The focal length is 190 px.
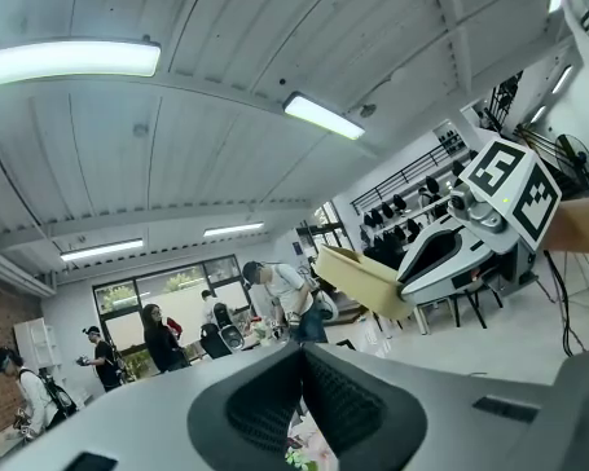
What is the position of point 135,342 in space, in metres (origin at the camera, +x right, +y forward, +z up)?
(-3.448, 3.191, -2.262)

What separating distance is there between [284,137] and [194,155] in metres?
1.107

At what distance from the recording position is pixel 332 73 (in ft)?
5.348

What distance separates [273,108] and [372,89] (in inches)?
50.86

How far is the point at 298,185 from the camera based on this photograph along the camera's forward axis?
3.799 m

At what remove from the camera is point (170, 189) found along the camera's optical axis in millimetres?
2320

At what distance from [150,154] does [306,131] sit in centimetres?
183.0

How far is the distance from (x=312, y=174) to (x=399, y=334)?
301.8 cm

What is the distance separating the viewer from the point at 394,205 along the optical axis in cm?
287.2

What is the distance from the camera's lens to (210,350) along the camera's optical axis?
1.886 m

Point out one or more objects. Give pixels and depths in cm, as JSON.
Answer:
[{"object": "container", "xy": [359, 282], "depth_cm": 24.6}]

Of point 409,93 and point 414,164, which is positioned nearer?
point 409,93

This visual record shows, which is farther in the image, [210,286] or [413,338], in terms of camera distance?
[210,286]

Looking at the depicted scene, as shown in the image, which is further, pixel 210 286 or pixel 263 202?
pixel 210 286

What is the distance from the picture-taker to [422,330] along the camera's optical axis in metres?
1.958

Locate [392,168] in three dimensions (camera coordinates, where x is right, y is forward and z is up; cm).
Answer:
(449.8, 819.6, 310.4)

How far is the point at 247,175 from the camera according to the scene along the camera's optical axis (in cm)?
282.6

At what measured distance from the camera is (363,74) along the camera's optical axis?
1.727 meters
